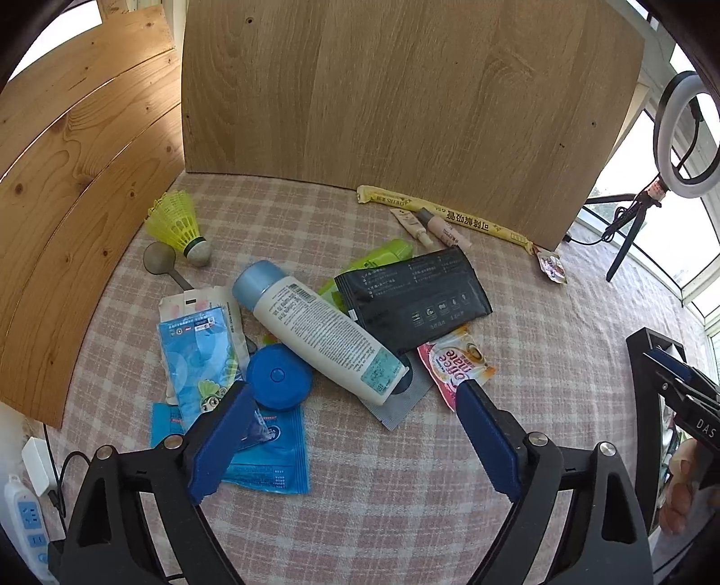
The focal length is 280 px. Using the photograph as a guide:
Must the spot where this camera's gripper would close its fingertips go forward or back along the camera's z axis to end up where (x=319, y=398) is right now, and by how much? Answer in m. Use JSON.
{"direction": "forward", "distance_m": 0.074}

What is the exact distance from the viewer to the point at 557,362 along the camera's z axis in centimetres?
25.3

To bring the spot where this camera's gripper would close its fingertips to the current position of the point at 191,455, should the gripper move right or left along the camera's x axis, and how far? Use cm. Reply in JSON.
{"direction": "left", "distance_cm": 4.7}

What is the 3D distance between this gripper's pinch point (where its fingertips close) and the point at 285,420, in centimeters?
9.1

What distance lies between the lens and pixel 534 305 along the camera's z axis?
287 mm

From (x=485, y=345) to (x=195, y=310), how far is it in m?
0.267

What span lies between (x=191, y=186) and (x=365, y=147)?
0.759ft

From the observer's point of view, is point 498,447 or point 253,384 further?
point 253,384

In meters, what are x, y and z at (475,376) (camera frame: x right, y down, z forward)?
(0.110, 0.066, 0.230)

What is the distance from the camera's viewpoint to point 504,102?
212 millimetres

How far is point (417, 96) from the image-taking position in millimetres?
230

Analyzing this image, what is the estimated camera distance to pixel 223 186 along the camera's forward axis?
0.994 ft

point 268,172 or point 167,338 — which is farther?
point 268,172

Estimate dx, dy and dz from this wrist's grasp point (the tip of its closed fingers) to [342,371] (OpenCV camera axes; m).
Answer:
(-0.009, 0.010, 0.050)

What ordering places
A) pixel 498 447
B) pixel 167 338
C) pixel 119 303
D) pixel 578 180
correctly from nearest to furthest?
pixel 498 447 < pixel 167 338 < pixel 119 303 < pixel 578 180

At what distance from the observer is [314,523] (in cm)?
15.5

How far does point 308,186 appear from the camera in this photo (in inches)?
12.67

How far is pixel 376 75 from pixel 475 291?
25.3cm

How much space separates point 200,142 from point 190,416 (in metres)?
0.339

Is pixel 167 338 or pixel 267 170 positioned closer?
pixel 167 338

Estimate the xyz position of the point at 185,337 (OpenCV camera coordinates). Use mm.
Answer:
(-132, 25, 184)

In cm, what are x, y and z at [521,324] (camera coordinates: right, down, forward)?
(18.6, 2.2, 27.0)

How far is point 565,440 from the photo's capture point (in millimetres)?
208

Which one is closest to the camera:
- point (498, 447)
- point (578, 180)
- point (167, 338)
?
point (498, 447)

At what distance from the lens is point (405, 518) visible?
16.5cm

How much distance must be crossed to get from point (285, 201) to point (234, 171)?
101 millimetres

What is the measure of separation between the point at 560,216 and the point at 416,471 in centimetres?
36.8
